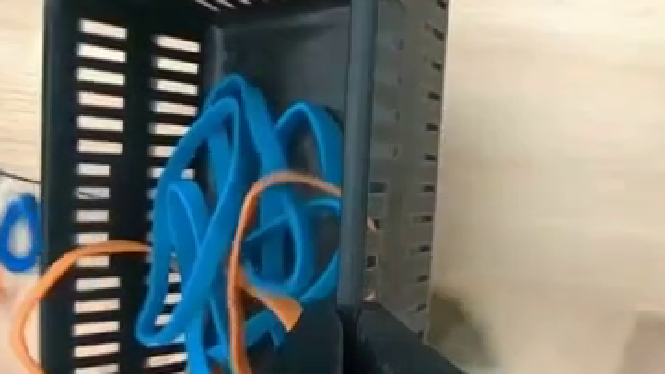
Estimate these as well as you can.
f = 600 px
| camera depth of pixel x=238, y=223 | 6.7 in |
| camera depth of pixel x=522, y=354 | 12.4 in |
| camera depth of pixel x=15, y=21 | 10.9 in |
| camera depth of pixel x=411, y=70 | 5.4 in |
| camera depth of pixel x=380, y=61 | 4.6 in |
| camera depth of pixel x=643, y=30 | 12.9 in |
